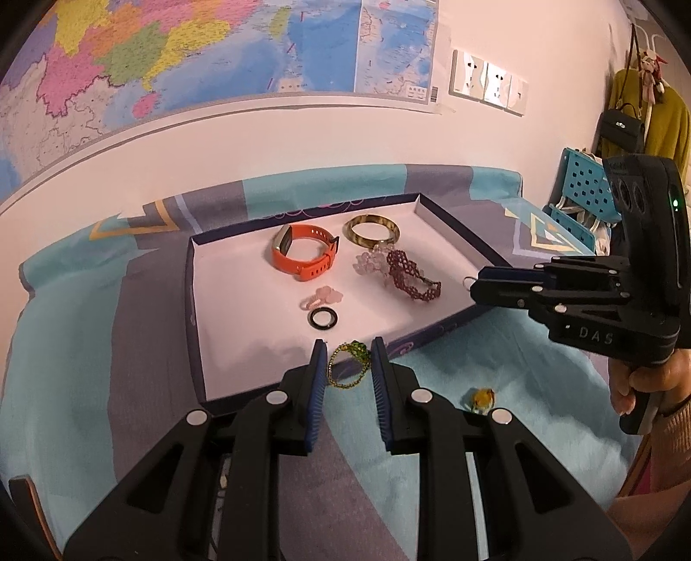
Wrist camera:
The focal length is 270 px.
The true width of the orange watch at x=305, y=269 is 0.063 metres.
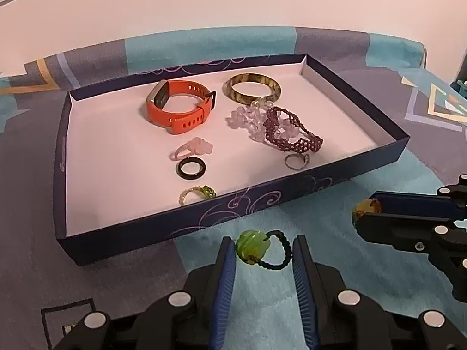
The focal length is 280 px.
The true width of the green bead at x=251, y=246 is 0.014 metres.
